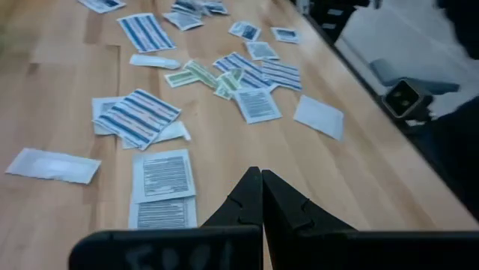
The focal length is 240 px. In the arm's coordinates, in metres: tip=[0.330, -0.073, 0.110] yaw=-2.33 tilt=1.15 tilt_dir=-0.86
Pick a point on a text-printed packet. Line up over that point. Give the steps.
Text-printed packet: at (163, 182)
Where the gripper would land: (225, 258)
Offset right in the image ≈ -0.058 m
Offset up in the image ≈ 0.055 m
Image right, in the arm's axes = (cos(yaw), sin(yaw)) = (cos(-2.33), sin(-2.33)) = (-0.688, -0.725)
Image up, in the arm's axes = (-sin(yaw), cos(yaw)) = (0.725, -0.688)
Move = offset right × image right + offset up × image up = -0.058 × (-0.688, -0.725) + 0.055 × (0.725, -0.688) = (0.080, 0.004) m
New position = tip + move = (0.330, -0.073) + (0.080, 0.004) = (0.410, -0.069) m
Distance to move = √(0.080² + 0.004²) = 0.080 m
Lined up already (within 0.02 m)? 0.080 ≥ 0.02, so no
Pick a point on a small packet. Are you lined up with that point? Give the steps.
Small packet: at (37, 163)
Where the gripper would land: (225, 258)
Offset right in the image ≈ -0.157 m
Offset up in the image ≈ 0.056 m
Image right, in the arm's axes = (cos(yaw), sin(yaw)) = (cos(-2.33), sin(-2.33)) = (-0.688, -0.725)
Image up, in the arm's axes = (-sin(yaw), cos(yaw)) = (0.725, -0.688)
Move = offset right × image right + offset up × image up = -0.157 × (-0.688, -0.725) + 0.056 × (0.725, -0.688) = (0.149, 0.075) m
New position = tip + move = (0.330, -0.073) + (0.149, 0.075) = (0.479, 0.002) m
Distance to move = √(0.149² + 0.075²) = 0.167 m
Lined up (within 0.02 m)? 0.167 ≥ 0.02, so no
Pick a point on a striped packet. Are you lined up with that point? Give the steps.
Striped packet: at (147, 34)
Where the gripper would land: (225, 258)
Offset right in the image ≈ -0.131 m
Offset up in the image ≈ 0.279 m
Image right, in the arm's axes = (cos(yaw), sin(yaw)) = (cos(-2.33), sin(-2.33)) = (-0.688, -0.725)
Image up, in the arm's axes = (-sin(yaw), cos(yaw)) = (0.725, -0.688)
Move = offset right × image right + offset up × image up = -0.131 × (-0.688, -0.725) + 0.279 × (0.725, -0.688) = (0.292, -0.097) m
New position = tip + move = (0.330, -0.073) + (0.292, -0.097) = (0.622, -0.170) m
Distance to move = √(0.292² + (-0.097)²) = 0.308 m
Lined up (within 0.02 m)? 0.308 ≥ 0.02, so no
